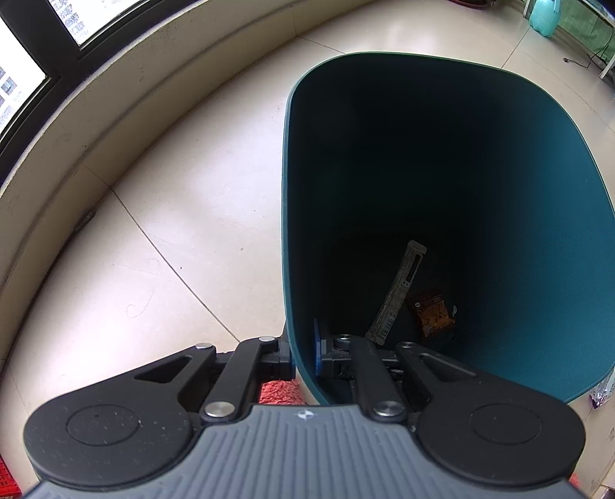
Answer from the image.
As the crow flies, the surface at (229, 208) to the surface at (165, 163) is 17.9 centimeters.
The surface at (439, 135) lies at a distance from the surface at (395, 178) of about 7.0 centimeters.
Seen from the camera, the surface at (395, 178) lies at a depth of 27.2 centimeters.
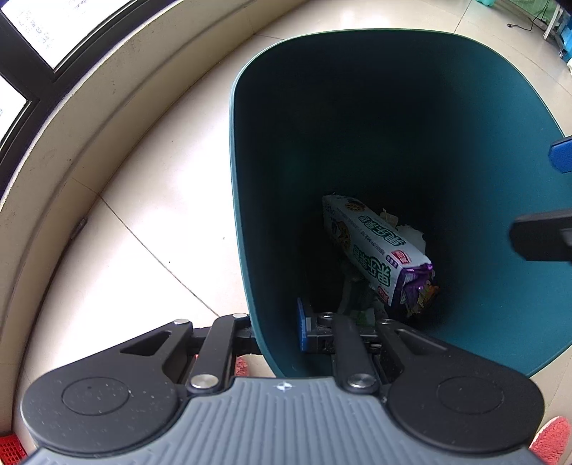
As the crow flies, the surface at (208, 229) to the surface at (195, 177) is 10.6 centimeters.
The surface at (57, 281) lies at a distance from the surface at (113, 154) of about 31.0 centimeters.
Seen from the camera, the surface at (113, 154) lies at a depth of 47.0 centimeters.
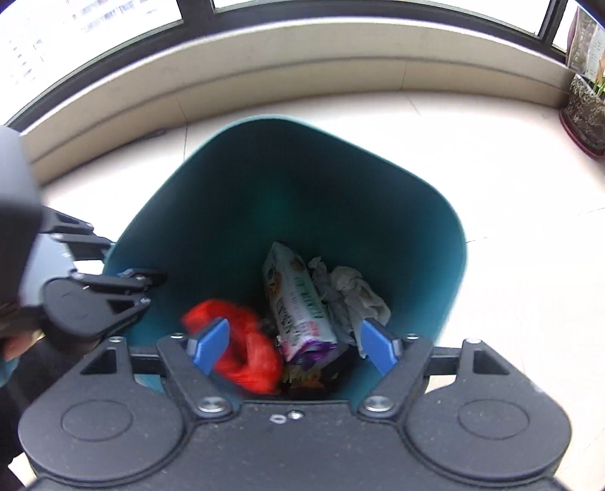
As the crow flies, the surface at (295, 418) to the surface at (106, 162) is 76.4 centimeters.
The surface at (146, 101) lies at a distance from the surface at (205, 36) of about 20.8 centimeters.
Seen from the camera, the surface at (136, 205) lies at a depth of 51.2 centimeters.
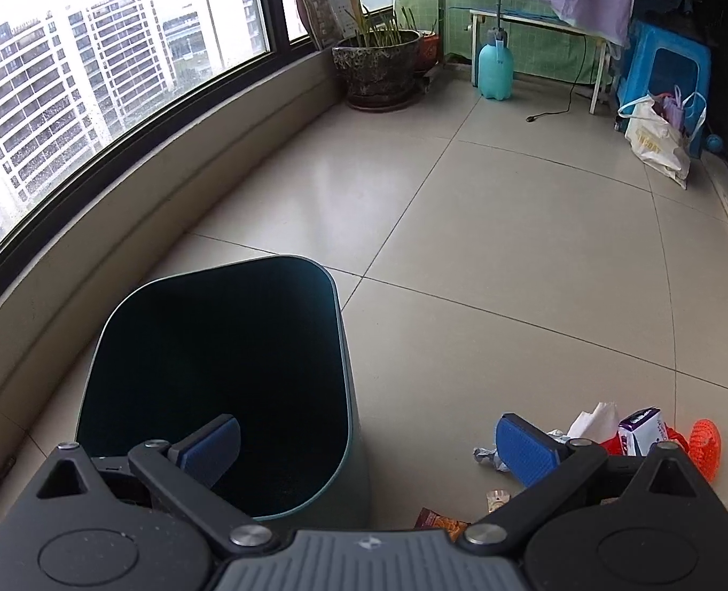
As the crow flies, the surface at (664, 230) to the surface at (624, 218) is 11.3 centimeters.
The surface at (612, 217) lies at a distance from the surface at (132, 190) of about 106.2 centimeters.
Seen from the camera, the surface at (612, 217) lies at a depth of 79.2 centimeters.
